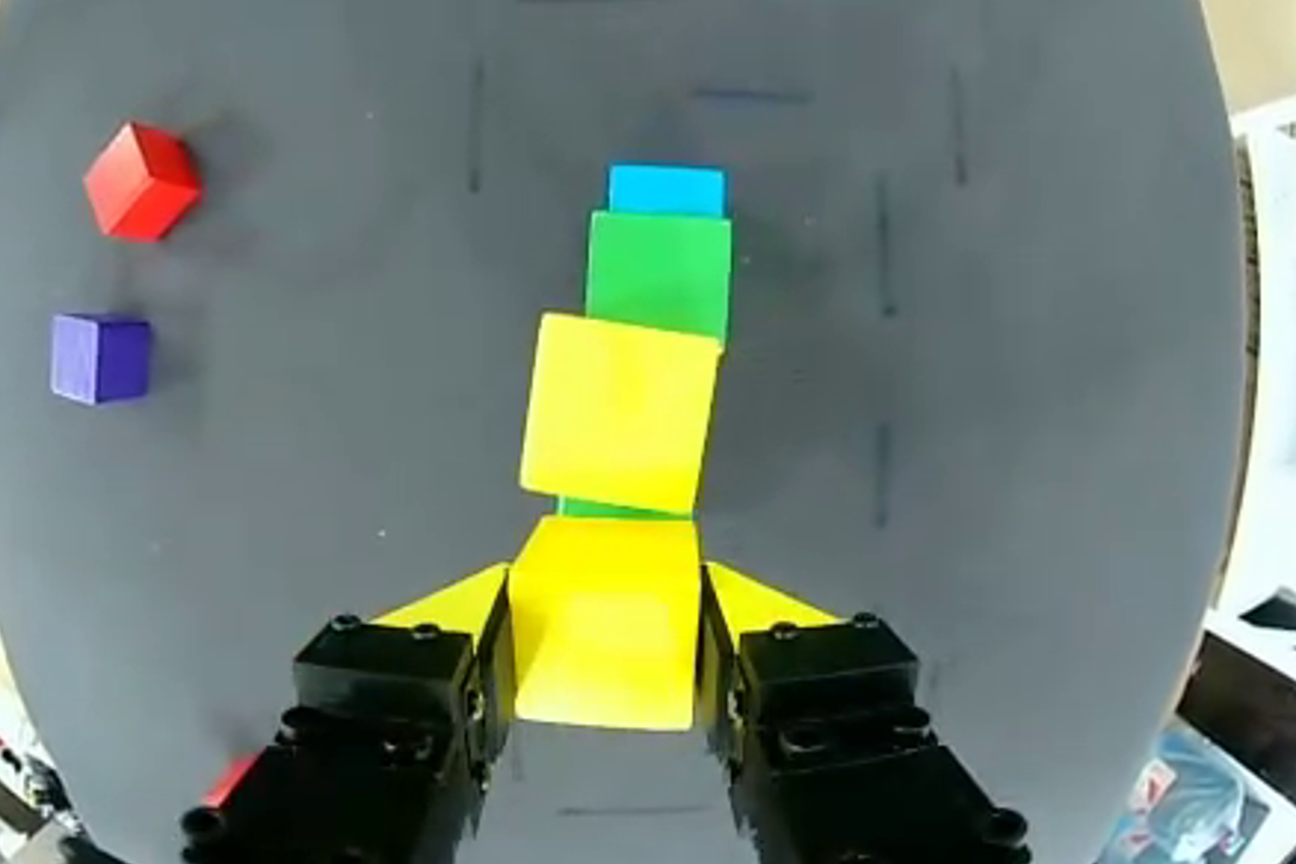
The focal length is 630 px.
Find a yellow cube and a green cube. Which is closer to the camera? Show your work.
Yellow cube: at (619, 395), depth ≈ 10.2 cm
Green cube: at (658, 264), depth ≈ 13.0 cm
Comparison: 10.2 < 13.0
Answer: yellow cube
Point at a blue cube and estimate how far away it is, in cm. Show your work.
Position in the image: (690, 190)
Endpoints: (610, 187), (723, 193)
Span in the image = √((723 - 610)² + (193 - 187)²) = 113 px
Actual span ≈ 2.9 cm
Distance from the camera = focal length × actual span / span in the image = 630 × 2.9 / 113 = 16.2 cm
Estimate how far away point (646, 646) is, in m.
0.09
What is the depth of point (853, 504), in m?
0.19
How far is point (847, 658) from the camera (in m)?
0.07
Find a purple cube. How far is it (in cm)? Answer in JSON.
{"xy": [99, 353], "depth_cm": 16.1}
